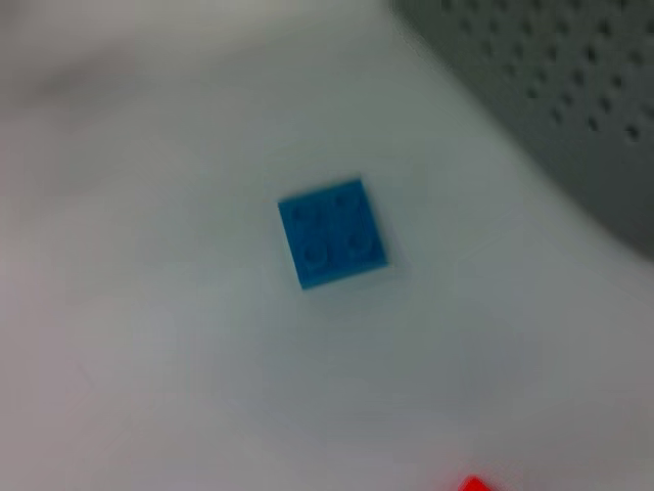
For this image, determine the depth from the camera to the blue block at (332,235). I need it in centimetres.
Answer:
21.8 centimetres
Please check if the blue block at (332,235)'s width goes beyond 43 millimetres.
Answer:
no
